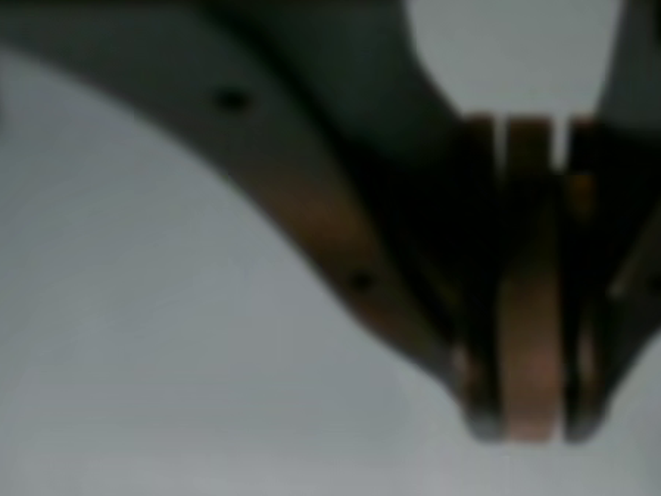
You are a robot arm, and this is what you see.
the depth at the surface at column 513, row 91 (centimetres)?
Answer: 23.0 centimeters
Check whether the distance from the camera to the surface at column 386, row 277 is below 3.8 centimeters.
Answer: no
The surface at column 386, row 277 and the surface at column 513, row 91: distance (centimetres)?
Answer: 16.3 centimeters
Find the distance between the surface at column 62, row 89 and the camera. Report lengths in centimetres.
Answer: 31.8 centimeters
